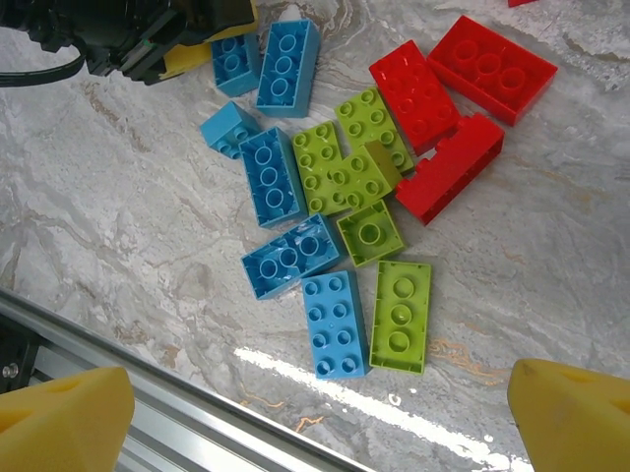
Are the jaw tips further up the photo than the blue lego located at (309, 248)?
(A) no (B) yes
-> (A) no
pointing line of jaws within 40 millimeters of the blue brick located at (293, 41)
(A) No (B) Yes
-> (A) No
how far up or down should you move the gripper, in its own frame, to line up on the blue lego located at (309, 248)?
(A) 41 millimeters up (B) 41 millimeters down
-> (B) 41 millimeters down
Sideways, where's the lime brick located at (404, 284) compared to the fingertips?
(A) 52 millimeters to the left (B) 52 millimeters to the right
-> (B) 52 millimeters to the right
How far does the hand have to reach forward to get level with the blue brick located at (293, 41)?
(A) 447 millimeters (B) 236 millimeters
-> (B) 236 millimeters
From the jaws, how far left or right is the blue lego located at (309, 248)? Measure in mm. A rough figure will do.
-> 5 millimeters to the left
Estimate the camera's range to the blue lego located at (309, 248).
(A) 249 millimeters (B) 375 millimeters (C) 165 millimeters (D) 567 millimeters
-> (A) 249 millimeters
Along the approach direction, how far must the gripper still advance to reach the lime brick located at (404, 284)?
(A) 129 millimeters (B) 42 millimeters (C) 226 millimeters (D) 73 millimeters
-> (A) 129 millimeters
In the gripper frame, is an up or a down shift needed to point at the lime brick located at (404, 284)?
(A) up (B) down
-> (B) down
